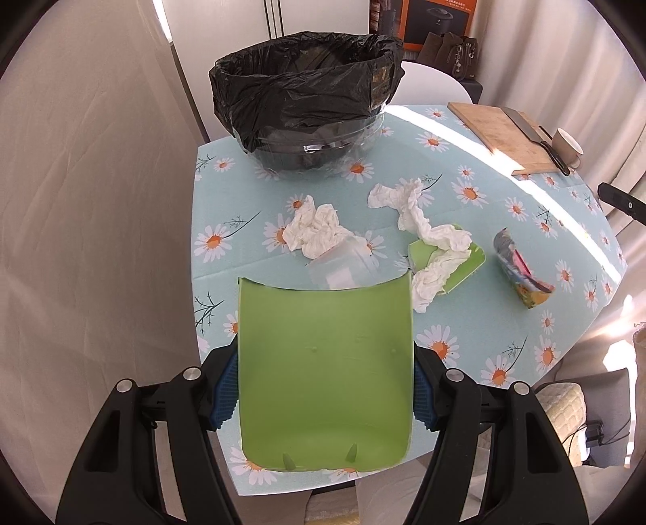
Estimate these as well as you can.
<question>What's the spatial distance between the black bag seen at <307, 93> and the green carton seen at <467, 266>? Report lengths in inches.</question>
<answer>Just about 10.4 inches.</answer>
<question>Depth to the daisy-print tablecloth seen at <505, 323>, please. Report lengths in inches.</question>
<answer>That's 10.1 inches.</answer>
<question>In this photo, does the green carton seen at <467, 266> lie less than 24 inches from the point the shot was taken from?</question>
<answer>Yes</answer>
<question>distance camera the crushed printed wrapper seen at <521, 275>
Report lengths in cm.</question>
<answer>23.9 centimetres or so.</answer>
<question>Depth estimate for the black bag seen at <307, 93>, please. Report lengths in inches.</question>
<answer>The black bag seen at <307, 93> sits about 8.2 inches away.</answer>
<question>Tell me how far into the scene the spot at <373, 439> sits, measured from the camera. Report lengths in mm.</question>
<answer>Around 82 millimetres.</answer>
